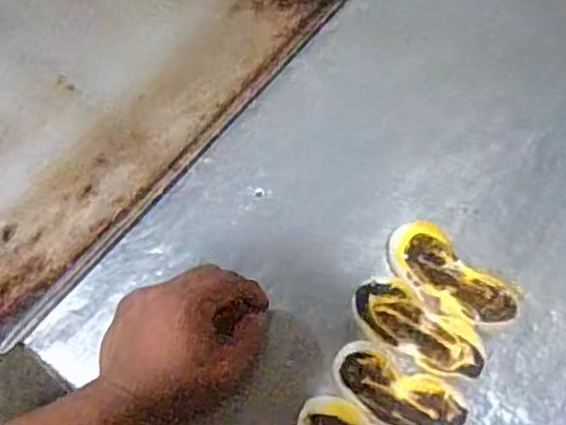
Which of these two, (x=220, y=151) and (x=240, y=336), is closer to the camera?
(x=240, y=336)

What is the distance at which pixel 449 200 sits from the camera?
560mm

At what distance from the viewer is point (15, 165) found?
535 millimetres

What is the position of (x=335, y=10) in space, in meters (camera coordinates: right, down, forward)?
(0.043, -0.172, 0.607)

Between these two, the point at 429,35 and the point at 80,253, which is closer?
the point at 80,253

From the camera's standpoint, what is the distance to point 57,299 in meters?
0.505

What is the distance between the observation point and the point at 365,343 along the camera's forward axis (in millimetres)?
495

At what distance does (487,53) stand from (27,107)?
385mm

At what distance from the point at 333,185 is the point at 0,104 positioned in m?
0.282

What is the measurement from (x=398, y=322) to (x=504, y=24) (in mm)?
282

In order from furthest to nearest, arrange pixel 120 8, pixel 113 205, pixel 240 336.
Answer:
pixel 120 8, pixel 113 205, pixel 240 336

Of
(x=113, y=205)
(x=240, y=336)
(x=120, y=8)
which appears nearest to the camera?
(x=240, y=336)

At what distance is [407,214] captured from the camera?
55.8cm

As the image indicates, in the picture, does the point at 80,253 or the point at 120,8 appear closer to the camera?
the point at 80,253

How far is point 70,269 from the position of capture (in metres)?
0.511

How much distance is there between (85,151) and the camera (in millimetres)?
545

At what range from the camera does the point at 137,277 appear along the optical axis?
1.721ft

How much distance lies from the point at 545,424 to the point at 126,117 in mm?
396

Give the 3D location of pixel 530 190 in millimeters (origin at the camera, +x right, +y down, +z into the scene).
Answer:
(193, -16, 565)

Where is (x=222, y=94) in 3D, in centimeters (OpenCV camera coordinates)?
(-5.2, -9.7, 57.2)

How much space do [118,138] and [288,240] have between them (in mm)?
160

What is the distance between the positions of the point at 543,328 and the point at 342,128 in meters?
0.220

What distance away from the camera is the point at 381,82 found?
1.937 ft
